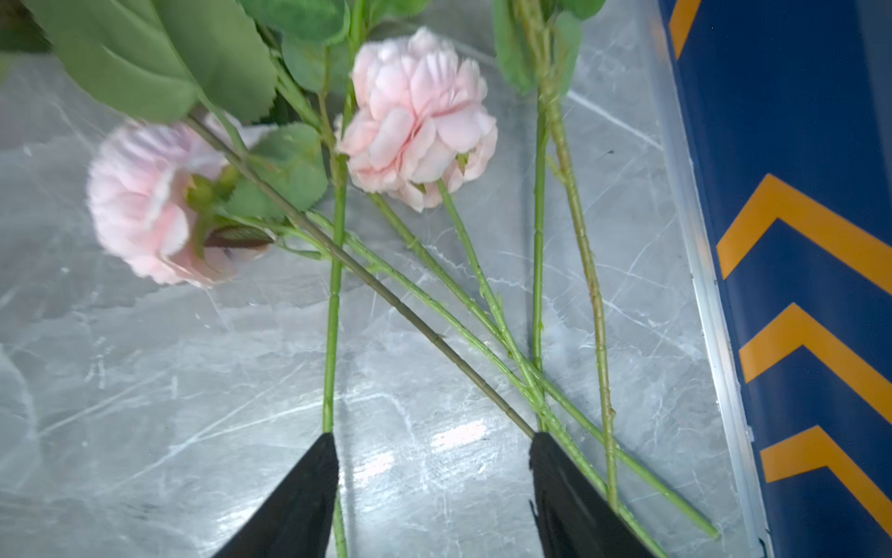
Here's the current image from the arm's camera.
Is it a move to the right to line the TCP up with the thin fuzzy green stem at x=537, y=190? yep
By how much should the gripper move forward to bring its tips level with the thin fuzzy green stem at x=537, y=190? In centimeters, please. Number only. 11.6
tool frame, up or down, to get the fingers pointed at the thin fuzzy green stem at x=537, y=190 up
